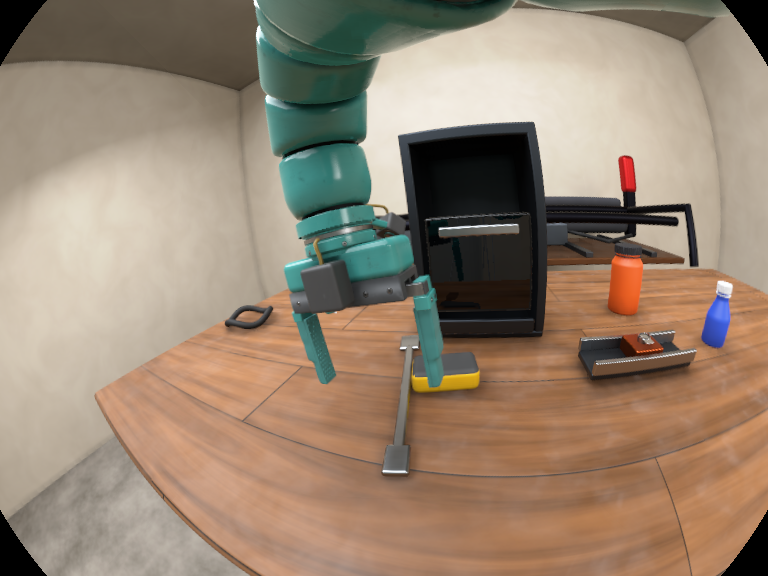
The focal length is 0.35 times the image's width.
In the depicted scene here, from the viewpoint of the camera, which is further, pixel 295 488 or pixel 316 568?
pixel 295 488

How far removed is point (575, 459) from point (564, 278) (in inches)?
24.08

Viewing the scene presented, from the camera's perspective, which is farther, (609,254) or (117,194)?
(117,194)

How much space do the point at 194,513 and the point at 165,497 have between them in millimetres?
48

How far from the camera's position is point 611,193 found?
4.414ft

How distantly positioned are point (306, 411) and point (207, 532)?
0.607ft

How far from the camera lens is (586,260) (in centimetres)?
71.1

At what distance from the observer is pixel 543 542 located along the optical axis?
3.85 inches

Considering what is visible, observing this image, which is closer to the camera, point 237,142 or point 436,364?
point 436,364

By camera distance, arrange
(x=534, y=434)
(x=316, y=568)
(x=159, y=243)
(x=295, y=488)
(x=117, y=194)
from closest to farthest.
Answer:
(x=316, y=568) < (x=295, y=488) < (x=534, y=434) < (x=117, y=194) < (x=159, y=243)

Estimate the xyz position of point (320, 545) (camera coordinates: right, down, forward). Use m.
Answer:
(-0.046, 0.186, 0.125)

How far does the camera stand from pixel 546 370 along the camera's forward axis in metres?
0.290

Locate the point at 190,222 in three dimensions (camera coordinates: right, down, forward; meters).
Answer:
(-1.614, -0.546, 1.777)

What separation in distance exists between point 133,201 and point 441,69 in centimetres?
245.6

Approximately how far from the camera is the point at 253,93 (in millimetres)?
1999

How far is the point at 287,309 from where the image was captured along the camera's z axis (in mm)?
691

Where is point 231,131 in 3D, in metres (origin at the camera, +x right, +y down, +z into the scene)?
(-1.537, -1.577, 2.065)

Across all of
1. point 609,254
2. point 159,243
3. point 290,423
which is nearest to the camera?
point 290,423

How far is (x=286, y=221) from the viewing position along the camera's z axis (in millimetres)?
2285

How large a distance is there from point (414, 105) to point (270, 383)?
2.006 m

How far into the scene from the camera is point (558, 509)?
11.9 centimetres

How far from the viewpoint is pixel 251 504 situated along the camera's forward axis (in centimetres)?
15.6

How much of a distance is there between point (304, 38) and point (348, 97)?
95 millimetres
